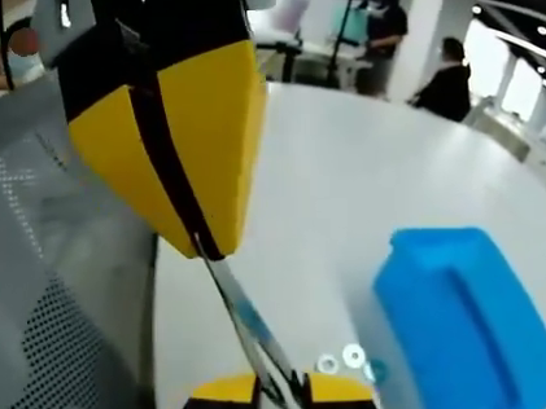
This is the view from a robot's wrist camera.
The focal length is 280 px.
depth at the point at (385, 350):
161 millimetres
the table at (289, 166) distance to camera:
335 millimetres
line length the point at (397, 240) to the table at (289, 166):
187 millimetres
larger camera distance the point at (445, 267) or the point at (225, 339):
The point at (445, 267)
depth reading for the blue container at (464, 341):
166 millimetres
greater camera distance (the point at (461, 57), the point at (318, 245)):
The point at (461, 57)
